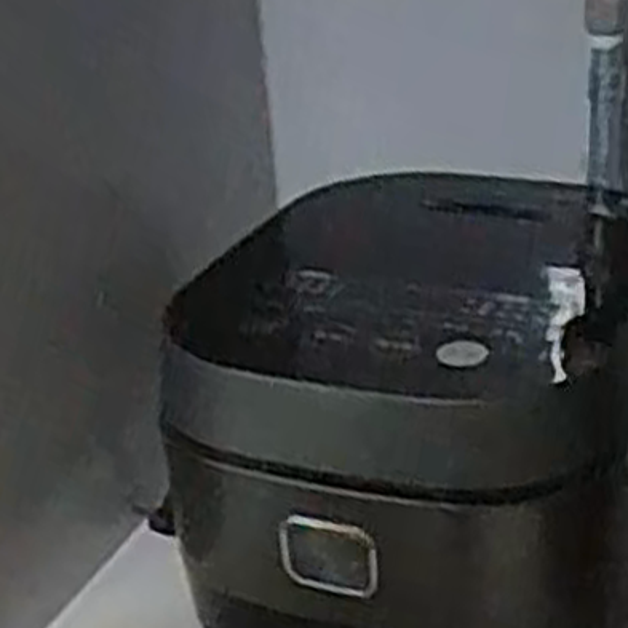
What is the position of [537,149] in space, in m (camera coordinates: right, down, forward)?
(0.189, -0.139, 1.058)

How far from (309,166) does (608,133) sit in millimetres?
558

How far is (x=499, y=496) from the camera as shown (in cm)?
58.9

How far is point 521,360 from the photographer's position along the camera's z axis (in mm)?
638

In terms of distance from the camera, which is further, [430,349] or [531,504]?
[430,349]

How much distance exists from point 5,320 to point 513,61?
46.7 centimetres

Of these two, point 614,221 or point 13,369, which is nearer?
point 614,221

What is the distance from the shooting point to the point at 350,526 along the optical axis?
62.3 cm

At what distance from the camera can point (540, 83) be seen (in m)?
1.017

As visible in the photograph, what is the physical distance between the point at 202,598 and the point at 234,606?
2.8 cm

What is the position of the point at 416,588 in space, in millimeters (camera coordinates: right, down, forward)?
(52, 140, 626)

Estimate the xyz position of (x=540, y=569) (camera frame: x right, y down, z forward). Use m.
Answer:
(0.114, 0.128, 0.613)

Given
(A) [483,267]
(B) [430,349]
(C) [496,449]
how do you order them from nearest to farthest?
1. (C) [496,449]
2. (B) [430,349]
3. (A) [483,267]

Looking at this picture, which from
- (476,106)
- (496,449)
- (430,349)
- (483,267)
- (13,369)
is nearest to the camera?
(496,449)

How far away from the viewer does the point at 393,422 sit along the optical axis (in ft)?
1.945

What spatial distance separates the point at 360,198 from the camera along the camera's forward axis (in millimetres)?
832

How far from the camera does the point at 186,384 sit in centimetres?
65.7

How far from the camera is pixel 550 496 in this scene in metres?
0.587

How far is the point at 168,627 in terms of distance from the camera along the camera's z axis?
0.765 m

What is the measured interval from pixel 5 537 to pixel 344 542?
372 millimetres

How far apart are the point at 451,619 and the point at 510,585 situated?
3.7 cm

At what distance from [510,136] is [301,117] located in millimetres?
387

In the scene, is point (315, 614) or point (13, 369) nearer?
point (315, 614)
